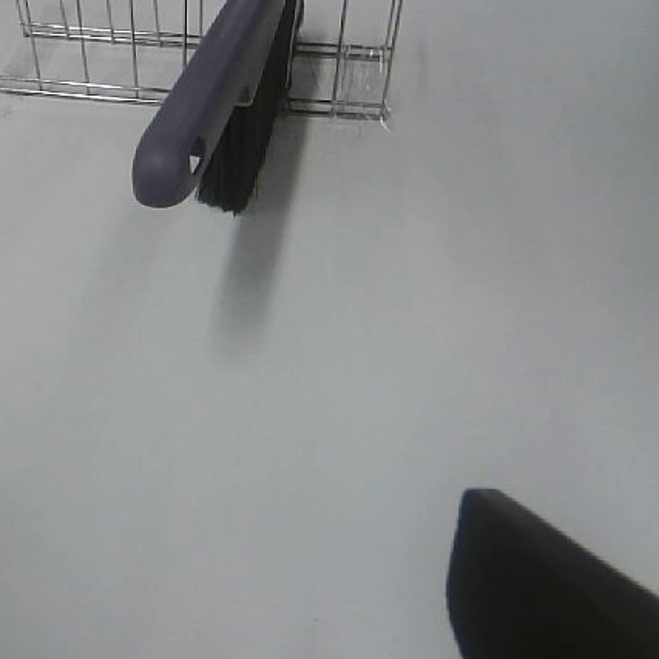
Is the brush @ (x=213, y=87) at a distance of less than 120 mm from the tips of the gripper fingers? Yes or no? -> No
